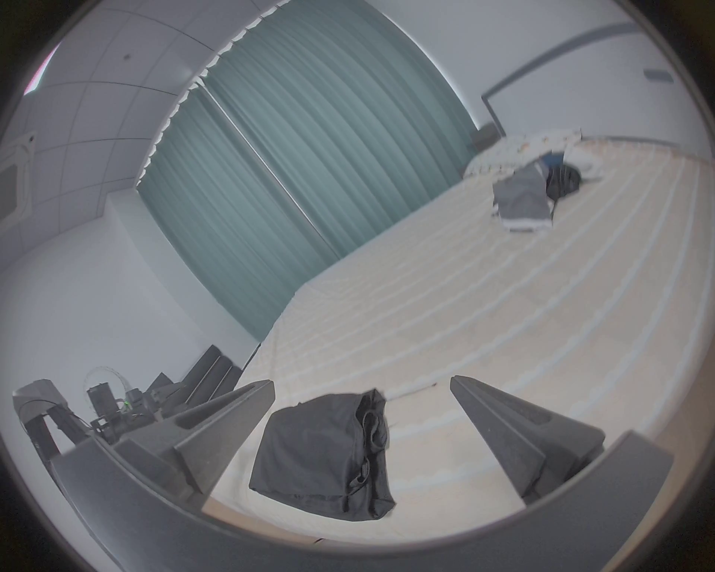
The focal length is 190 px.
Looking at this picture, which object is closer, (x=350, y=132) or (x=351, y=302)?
(x=351, y=302)

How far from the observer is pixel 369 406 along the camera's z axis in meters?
0.292

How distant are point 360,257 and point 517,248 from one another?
88.4 centimetres

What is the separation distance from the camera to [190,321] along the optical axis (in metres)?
1.736

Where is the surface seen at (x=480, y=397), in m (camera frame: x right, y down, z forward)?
(0.051, 0.046, 0.065)

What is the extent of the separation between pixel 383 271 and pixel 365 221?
1044 mm

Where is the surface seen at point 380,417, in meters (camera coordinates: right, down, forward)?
(0.038, 0.210, 0.273)

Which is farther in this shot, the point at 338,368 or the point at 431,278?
the point at 431,278

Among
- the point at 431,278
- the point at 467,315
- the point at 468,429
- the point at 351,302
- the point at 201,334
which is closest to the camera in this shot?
the point at 468,429

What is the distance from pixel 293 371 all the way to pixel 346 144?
5.426 ft

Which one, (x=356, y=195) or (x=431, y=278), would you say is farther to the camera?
(x=356, y=195)

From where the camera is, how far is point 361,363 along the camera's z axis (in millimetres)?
423

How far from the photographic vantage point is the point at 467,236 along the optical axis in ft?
1.830

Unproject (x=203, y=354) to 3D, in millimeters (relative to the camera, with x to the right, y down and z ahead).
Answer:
(-1704, 753, 1724)

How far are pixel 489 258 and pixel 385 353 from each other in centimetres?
33.7

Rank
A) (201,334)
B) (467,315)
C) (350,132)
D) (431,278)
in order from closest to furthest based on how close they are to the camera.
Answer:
(467,315) → (431,278) → (350,132) → (201,334)

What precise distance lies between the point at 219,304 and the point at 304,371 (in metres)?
2.269

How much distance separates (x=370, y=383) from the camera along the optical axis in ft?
1.178

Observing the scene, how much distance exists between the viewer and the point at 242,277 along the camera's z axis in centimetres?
200.2

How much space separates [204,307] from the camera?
193.6cm

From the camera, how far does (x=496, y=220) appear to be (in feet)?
1.668

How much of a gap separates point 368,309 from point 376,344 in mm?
170

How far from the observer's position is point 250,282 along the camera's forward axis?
2020 mm
